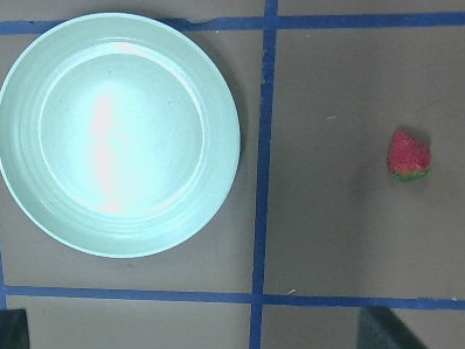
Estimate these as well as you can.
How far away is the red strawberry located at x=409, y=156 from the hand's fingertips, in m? Roughly 0.316 m.
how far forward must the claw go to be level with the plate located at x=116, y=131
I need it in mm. Roughly 301 mm.
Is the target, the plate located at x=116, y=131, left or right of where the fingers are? Left.
